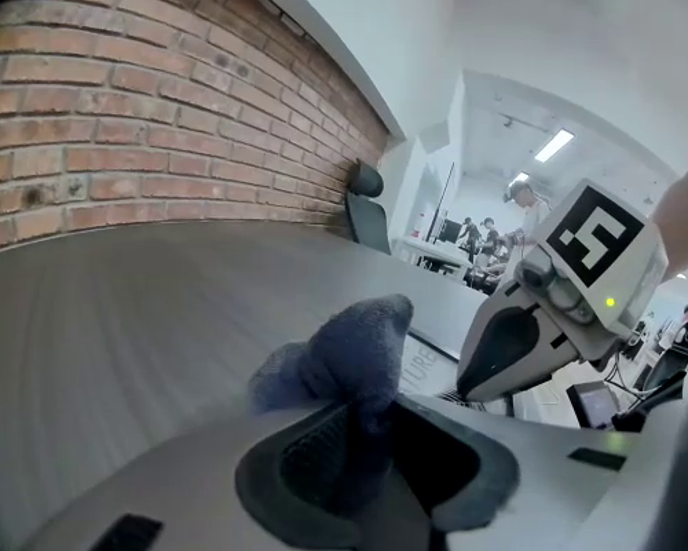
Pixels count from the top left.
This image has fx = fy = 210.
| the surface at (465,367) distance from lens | 15.9 cm |
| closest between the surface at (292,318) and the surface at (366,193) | the surface at (292,318) |
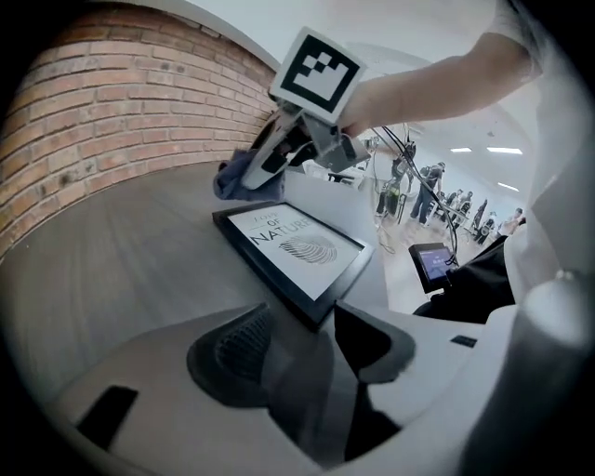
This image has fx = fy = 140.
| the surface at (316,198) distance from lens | 37.4 cm |
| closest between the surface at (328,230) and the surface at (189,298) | the surface at (189,298) |
